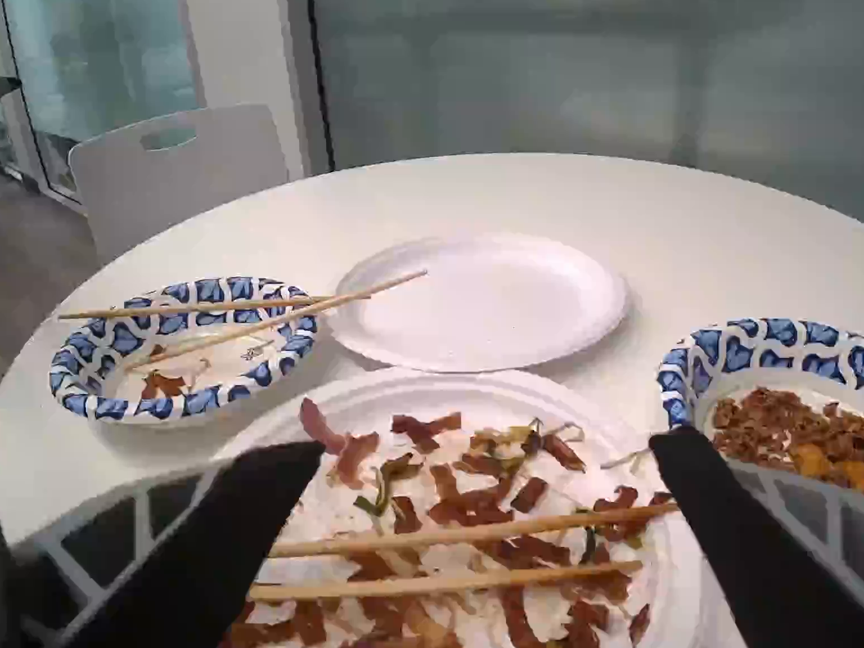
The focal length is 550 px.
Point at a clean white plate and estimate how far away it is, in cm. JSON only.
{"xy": [505, 300], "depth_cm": 48.1}
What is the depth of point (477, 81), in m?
1.077
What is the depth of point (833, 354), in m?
0.345
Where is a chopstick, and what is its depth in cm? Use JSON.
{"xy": [494, 532], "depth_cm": 24.7}
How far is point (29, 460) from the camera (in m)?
0.315
